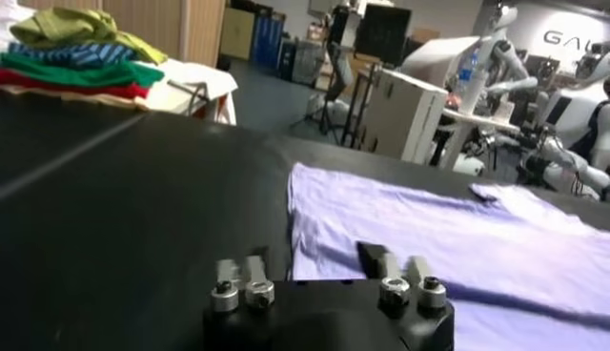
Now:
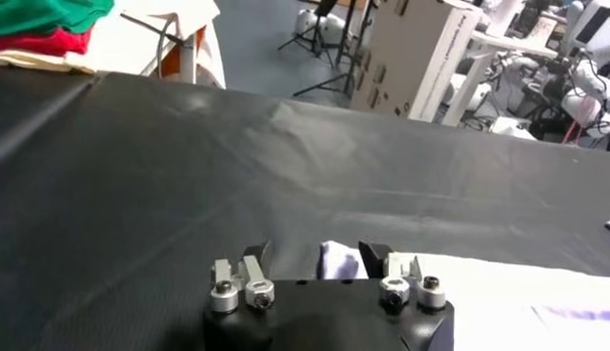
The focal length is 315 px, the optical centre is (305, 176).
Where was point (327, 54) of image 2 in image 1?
[333, 133]
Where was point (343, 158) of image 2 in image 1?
[306, 165]
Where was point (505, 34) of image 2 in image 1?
[474, 112]
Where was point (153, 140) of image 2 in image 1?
[183, 144]
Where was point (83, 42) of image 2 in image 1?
[145, 93]
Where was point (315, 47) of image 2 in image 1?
[323, 126]
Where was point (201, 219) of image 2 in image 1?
[207, 180]
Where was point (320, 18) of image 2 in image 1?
[328, 102]
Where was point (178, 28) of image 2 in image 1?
[206, 92]
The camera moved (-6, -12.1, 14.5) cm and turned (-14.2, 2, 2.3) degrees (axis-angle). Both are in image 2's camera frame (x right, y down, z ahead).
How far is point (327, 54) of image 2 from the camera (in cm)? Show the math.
In image 1: (333, 133)
Lens distortion: small
With the camera's turn undone = (333, 133) rotated by (14.2, -2, -2.3) degrees = (320, 48)
Shift in x = 320 - 327 = -7 px, too small to triangulate
Depth ~ 318.8 cm
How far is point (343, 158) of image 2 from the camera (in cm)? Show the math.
In image 1: (306, 165)
Lens distortion: small
With the camera's turn undone = (306, 165) rotated by (14.2, -2, -2.3) degrees = (293, 85)
Shift in y = 85 - 158 = -73 px
Pixels from centre = 85 - 176 = -91 px
Depth = (focal length * move down - pixels from centre * move ahead) / shift = (315 * (-12.1) - (-91) * 14.5) / (-73) = (-3811.5 - (-1319.5)) / (-73) = -2492 / (-73) = 34.1 cm
